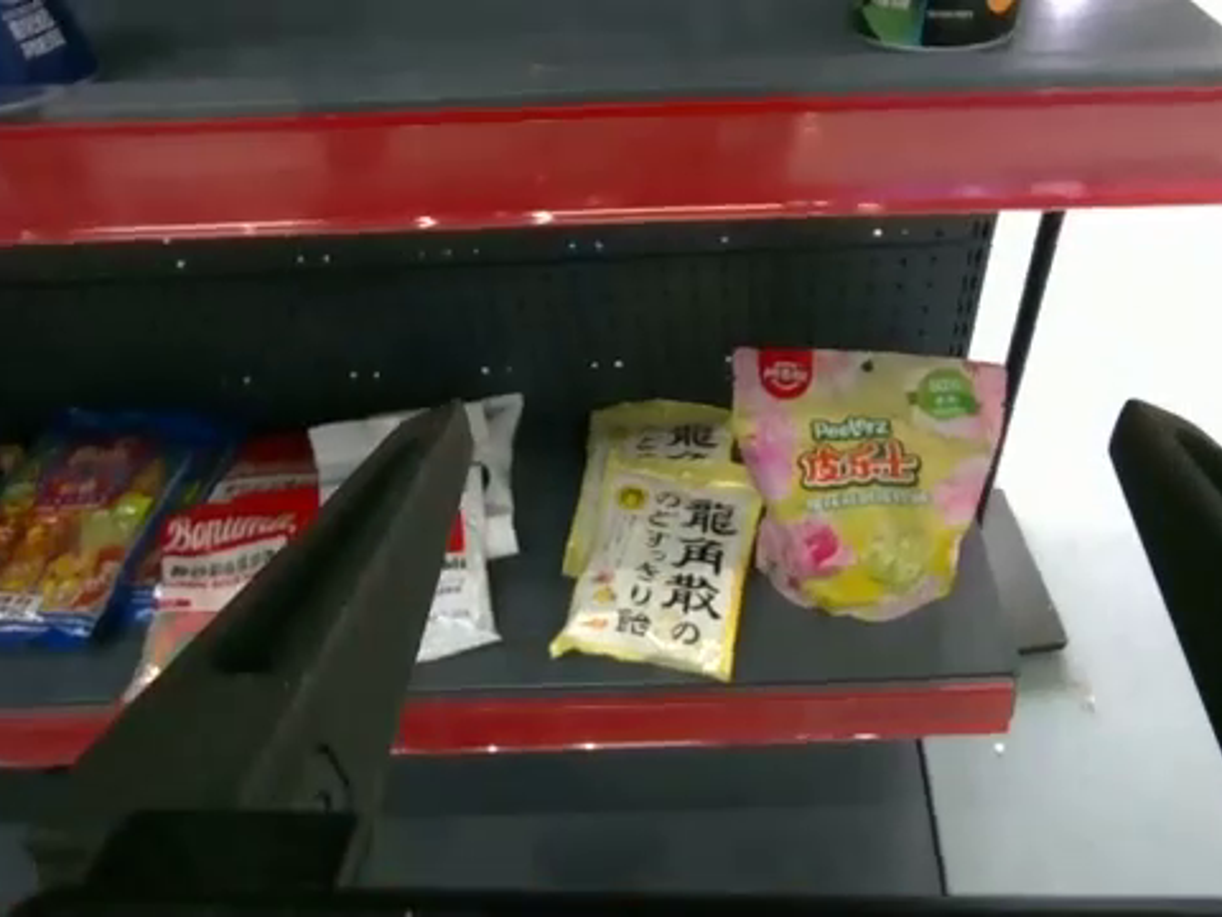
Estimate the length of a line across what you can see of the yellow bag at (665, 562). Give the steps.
Real span ≈ 11.6 cm
Endpoints: (593, 550), (744, 577)
Span in pixels = √((744 − 593)² + (577 − 550)²) = 153 px
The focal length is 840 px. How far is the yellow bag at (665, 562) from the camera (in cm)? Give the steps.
Depth = focal length × real span ÷ span in pixels = 840 × 11.6 ÷ 153 = 63.7 cm
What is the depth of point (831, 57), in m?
0.296
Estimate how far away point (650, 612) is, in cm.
60.3
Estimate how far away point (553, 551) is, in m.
0.672
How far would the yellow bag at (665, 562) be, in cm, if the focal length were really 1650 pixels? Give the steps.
Depth = focal length × real span ÷ span in pixels = 1650 × 11.6 ÷ 153 = 125.1 cm
